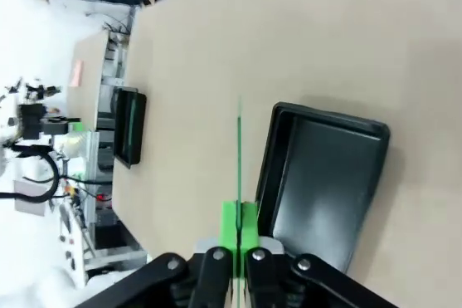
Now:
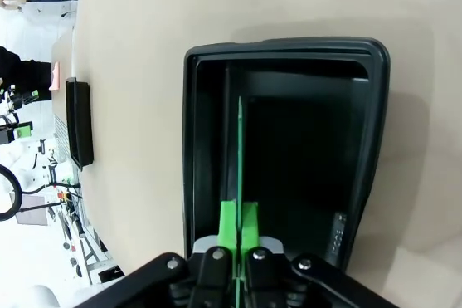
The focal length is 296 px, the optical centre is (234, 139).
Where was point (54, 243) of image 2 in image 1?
[47, 234]
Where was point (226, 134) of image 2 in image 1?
[288, 158]
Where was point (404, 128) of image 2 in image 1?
[392, 165]
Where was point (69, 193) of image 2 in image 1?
[78, 187]
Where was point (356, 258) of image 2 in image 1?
[361, 233]
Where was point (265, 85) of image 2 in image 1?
[320, 133]
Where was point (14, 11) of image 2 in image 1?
[41, 2]
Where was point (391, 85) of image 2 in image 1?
[389, 144]
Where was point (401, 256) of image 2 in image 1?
[386, 232]
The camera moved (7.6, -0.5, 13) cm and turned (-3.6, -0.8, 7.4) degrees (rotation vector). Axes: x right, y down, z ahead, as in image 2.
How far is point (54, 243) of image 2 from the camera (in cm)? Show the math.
In image 1: (47, 234)
Lens distortion: too large to triangulate
Depth by eye ≈ 262.6 cm
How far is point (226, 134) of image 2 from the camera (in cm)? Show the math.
In image 1: (288, 158)
Lens distortion: small
With the camera's turn undone = (288, 158) rotated by (3.6, 0.8, -7.4) degrees = (293, 132)
Parallax in x = 293 − 226 = 67 px
Pixels from centre = 293 − 234 = 59 px
Depth = (focal length × move right − pixels from centre × move ahead) ÷ parallax = (296 × 7.6 − 59 × 13) ÷ 67 = (2249.6 − 767) ÷ 67 = 1482.6 ÷ 67 = 22.1 cm
